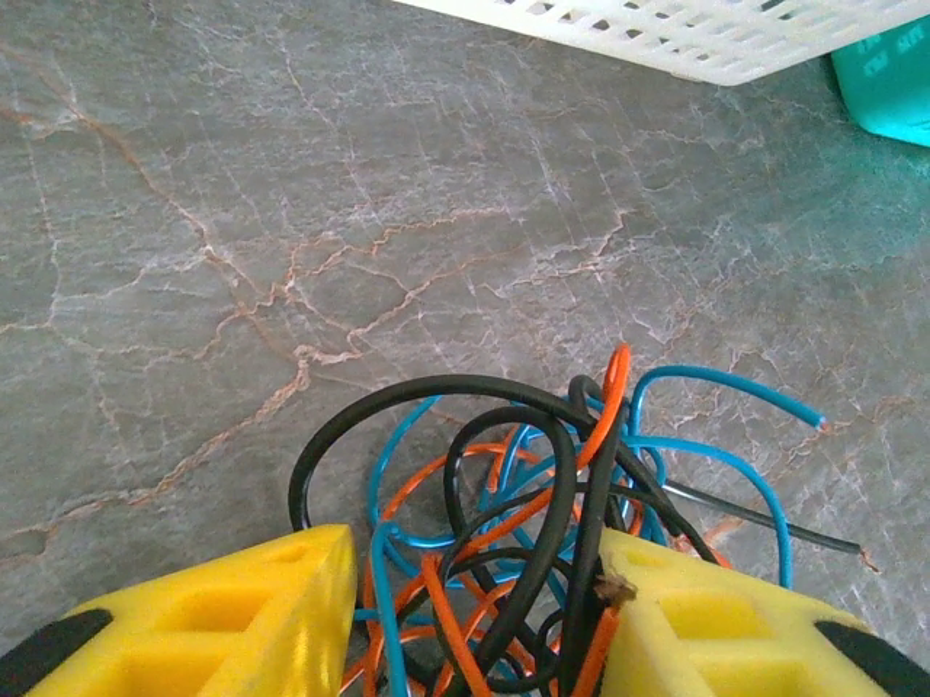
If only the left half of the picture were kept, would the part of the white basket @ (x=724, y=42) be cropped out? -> Yes.
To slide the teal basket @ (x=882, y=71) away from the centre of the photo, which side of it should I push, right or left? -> Left.
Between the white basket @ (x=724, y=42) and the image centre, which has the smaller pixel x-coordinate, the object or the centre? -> The centre.
